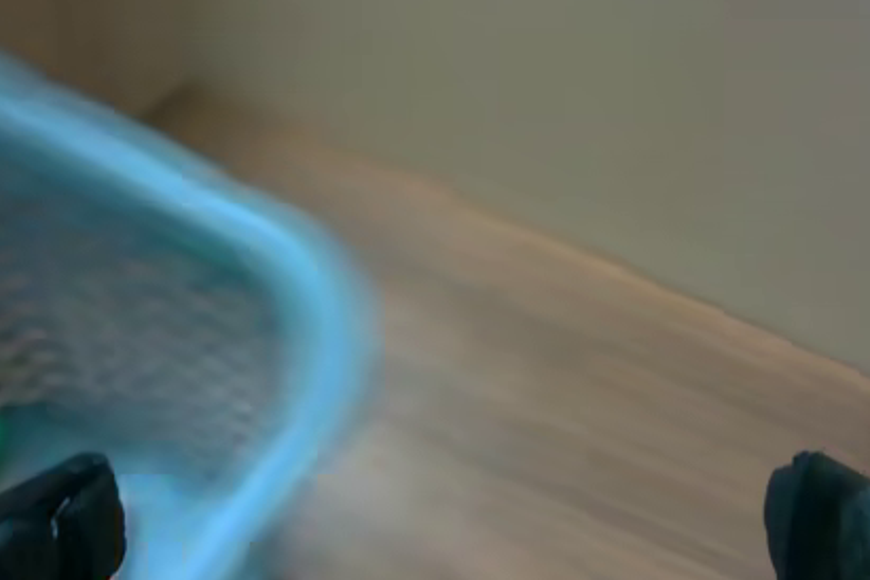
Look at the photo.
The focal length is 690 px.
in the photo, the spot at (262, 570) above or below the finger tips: below
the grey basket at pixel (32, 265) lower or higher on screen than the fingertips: higher
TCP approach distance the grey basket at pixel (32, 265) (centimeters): 23.4
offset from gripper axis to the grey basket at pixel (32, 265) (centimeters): 21.3 left; 8.8 down
